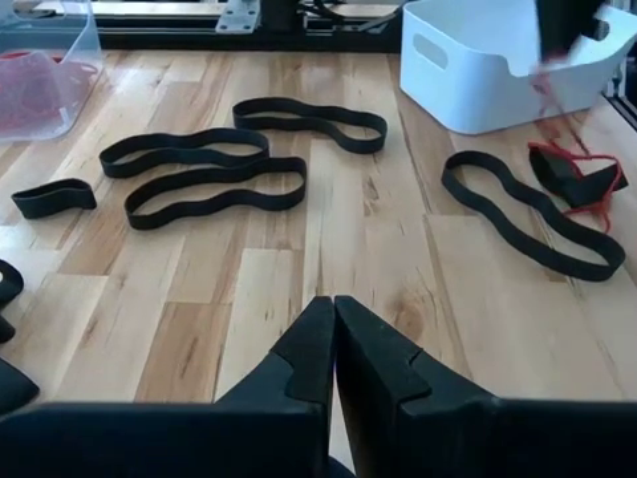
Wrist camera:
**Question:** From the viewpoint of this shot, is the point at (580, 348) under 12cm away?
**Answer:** no

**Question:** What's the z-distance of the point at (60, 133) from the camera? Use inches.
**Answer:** 15.7in

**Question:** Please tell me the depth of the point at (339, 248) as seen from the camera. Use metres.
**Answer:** 0.308m

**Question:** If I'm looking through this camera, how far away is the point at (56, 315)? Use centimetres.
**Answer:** 26.0cm

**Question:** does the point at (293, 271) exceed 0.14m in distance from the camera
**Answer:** yes

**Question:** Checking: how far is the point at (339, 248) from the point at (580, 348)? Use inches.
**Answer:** 6.3in

